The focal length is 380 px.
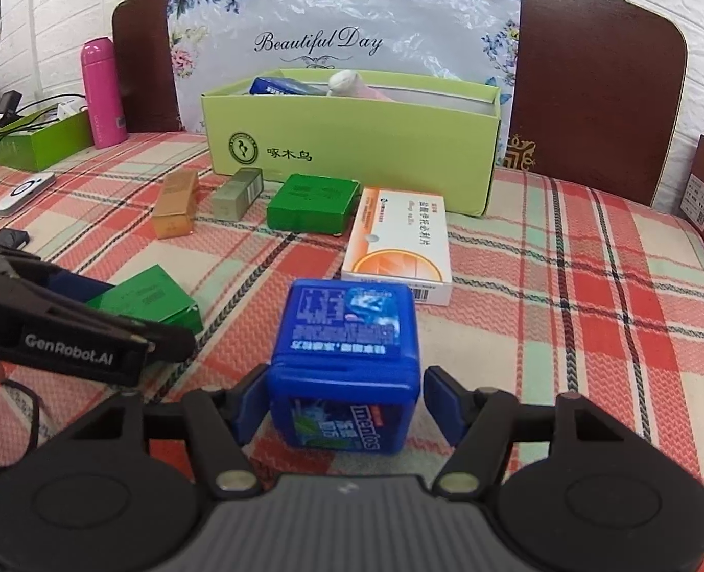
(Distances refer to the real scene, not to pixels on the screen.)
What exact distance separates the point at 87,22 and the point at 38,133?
277mm

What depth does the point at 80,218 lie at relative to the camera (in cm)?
31.5

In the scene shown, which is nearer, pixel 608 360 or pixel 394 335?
pixel 394 335

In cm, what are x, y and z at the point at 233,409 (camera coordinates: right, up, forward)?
(-3.1, -3.3, 9.4)

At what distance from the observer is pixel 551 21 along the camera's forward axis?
29.1 cm

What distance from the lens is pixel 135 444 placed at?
0.06 meters

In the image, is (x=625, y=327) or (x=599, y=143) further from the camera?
(x=599, y=143)

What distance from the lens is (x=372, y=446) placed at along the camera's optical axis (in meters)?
0.13

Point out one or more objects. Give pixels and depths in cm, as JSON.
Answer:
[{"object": "blue mint tub", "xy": [346, 351], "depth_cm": 11.9}]

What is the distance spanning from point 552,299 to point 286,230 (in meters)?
0.20

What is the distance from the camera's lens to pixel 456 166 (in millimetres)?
281

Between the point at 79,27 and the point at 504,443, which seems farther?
the point at 79,27

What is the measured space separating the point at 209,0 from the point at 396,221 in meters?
0.43

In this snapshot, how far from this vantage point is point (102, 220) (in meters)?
0.31

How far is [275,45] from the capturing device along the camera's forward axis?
410mm

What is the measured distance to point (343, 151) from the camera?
0.31m

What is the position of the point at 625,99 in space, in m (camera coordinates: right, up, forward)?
(0.309, 0.208, 0.306)

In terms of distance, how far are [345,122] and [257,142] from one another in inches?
3.69
